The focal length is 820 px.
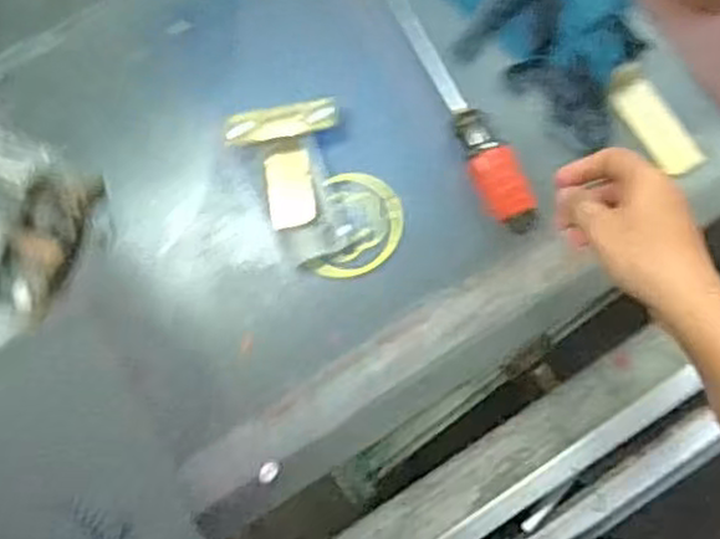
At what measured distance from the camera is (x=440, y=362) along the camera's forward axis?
24.92 inches

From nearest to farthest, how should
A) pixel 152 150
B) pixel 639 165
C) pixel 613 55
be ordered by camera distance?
pixel 639 165 → pixel 613 55 → pixel 152 150

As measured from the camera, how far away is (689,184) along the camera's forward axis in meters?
0.61

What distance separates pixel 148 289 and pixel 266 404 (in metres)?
0.13

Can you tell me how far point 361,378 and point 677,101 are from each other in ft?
1.10

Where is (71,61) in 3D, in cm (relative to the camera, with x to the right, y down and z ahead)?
(-22.9, -17.3, 70.3)

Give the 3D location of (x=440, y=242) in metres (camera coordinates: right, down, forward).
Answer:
(0.065, -0.022, 0.637)

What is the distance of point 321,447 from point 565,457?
7.08 inches

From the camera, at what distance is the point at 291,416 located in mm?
642

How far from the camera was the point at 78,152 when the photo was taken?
689mm

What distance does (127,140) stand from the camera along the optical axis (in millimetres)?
685

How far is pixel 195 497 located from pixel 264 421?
0.225 ft

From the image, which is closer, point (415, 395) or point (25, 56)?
point (415, 395)

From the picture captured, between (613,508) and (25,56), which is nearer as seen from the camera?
(613,508)

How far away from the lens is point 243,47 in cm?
68.1

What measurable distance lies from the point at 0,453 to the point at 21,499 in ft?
0.12

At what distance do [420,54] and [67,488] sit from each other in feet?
1.35

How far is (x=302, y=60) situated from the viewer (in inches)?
26.35

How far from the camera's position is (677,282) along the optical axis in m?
0.43

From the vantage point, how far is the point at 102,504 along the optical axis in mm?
651

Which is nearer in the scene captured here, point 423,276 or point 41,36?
point 423,276

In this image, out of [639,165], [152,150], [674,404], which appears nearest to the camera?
[639,165]

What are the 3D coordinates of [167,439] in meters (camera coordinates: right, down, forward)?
(-0.134, 0.120, 0.650)
